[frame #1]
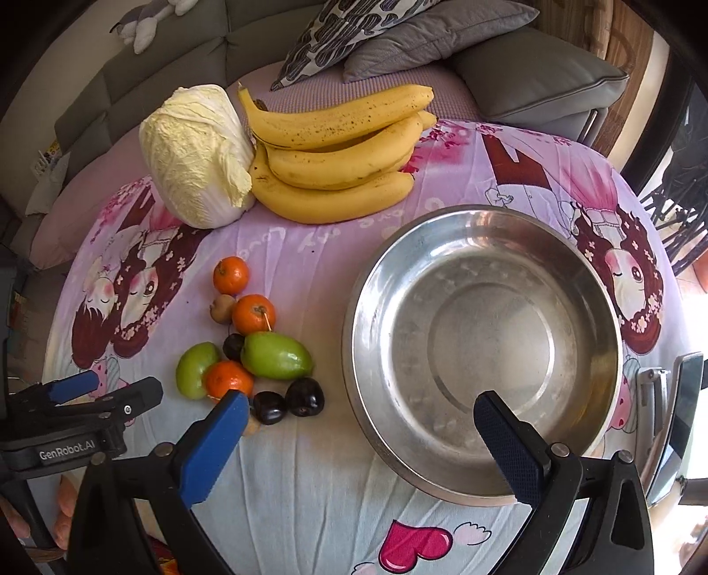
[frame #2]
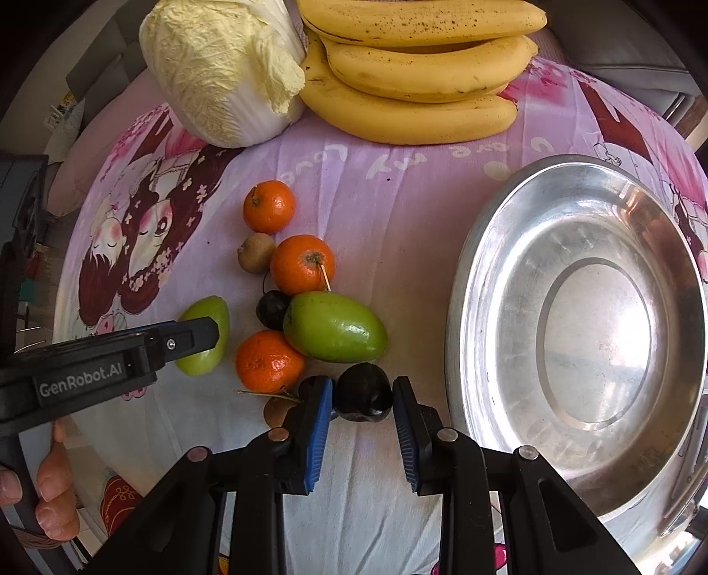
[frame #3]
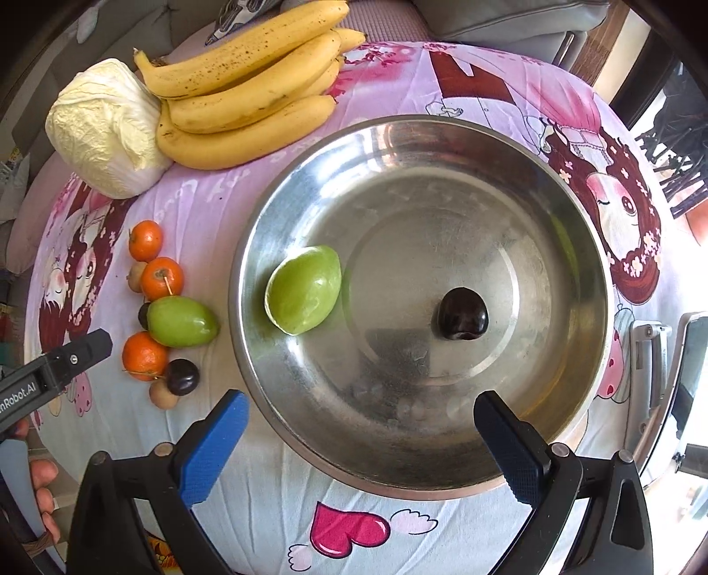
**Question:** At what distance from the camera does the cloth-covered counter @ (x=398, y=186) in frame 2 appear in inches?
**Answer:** 6.5 inches

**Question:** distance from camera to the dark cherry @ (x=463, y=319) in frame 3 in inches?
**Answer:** 5.4 inches

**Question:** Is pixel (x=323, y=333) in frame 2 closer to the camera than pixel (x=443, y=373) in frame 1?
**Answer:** Yes

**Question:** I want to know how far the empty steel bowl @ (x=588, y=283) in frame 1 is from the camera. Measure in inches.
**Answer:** 7.0 inches

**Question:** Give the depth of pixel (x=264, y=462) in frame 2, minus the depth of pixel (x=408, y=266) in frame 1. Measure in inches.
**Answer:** -6.1 inches

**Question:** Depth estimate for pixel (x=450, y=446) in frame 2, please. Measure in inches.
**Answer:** 2.8 inches

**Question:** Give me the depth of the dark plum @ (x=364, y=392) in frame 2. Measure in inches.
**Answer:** 4.8 inches

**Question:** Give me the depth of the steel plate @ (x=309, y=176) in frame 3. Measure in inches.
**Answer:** 6.2 inches

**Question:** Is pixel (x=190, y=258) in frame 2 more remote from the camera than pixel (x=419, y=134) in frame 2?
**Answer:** Yes

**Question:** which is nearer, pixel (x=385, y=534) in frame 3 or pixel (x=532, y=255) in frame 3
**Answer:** Pixel (x=385, y=534) in frame 3

